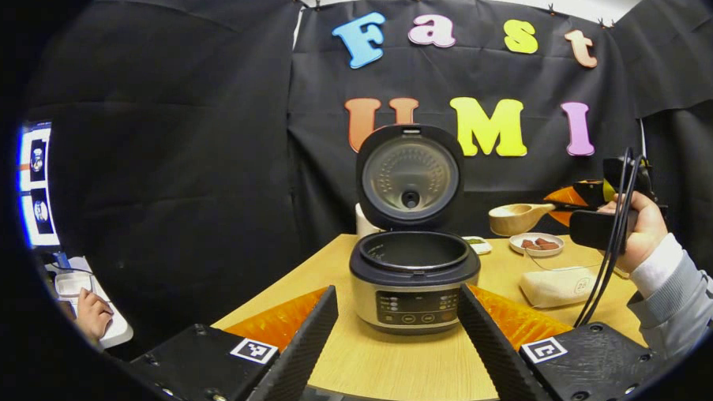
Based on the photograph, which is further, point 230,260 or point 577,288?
point 230,260

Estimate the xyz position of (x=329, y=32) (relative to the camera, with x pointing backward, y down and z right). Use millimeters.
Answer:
(-1006, -943, -189)

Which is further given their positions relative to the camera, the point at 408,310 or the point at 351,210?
the point at 351,210

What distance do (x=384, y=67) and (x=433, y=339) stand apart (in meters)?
1.155

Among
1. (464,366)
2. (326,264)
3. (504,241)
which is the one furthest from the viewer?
(504,241)

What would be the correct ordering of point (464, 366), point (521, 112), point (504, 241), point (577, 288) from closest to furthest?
1. point (464, 366)
2. point (577, 288)
3. point (504, 241)
4. point (521, 112)

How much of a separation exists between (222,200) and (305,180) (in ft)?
1.319

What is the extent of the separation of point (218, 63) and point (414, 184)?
0.876m

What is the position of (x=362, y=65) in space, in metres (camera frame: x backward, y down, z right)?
(-1.014, -0.705, 0.001)

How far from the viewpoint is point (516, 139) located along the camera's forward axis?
91.8 centimetres

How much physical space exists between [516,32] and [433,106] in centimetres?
67.7

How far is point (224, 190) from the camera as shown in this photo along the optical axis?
849 mm

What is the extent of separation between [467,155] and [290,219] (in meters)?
0.850

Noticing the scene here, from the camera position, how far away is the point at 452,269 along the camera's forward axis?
1.170 ft

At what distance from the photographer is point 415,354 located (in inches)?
12.67

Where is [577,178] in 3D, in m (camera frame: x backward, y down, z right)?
(-0.826, -0.093, 1.006)

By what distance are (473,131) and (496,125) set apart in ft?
0.379

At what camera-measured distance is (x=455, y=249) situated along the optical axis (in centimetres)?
45.4

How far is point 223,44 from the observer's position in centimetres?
69.7

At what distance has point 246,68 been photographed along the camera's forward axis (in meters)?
0.828

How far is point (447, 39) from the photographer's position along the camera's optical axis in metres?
0.900

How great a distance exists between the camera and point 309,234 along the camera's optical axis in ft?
3.817

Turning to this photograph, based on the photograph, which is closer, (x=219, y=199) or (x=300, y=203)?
(x=219, y=199)
